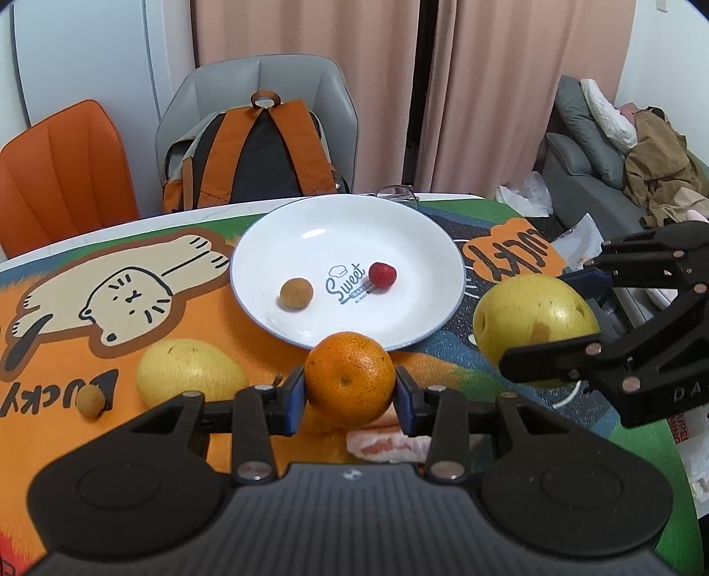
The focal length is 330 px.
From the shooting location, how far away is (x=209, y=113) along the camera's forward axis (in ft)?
2.080

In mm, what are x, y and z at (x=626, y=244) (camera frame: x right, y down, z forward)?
(171, -32, 149)

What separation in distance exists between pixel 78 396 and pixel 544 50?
209.6cm

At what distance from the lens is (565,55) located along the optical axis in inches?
46.69

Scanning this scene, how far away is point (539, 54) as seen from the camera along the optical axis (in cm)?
116.5

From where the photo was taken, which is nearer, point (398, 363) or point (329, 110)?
point (398, 363)

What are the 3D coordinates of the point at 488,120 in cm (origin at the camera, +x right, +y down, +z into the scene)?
(71.3, -91.0, 142.4)

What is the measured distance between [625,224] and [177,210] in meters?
1.766

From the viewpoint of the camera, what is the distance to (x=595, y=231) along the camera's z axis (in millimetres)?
1263

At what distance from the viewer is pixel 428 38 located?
1141 millimetres

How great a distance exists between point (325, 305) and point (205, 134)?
54.9 centimetres

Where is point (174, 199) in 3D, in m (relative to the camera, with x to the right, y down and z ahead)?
(-0.361, -0.199, 0.587)

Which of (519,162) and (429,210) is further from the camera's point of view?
(519,162)

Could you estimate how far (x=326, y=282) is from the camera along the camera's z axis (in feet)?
1.025

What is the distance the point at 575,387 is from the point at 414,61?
145.0 cm

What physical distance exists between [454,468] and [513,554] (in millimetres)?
27

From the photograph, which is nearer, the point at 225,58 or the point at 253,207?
the point at 253,207

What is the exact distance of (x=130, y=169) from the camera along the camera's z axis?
0.786 metres

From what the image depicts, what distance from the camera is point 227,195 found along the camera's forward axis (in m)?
0.567

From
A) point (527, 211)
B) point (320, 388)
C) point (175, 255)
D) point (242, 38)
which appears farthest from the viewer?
point (527, 211)

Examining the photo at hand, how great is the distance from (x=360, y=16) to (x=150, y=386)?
145.1 cm

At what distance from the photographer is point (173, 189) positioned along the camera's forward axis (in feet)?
1.932

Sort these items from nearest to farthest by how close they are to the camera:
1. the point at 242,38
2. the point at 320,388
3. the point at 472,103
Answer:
1. the point at 320,388
2. the point at 242,38
3. the point at 472,103
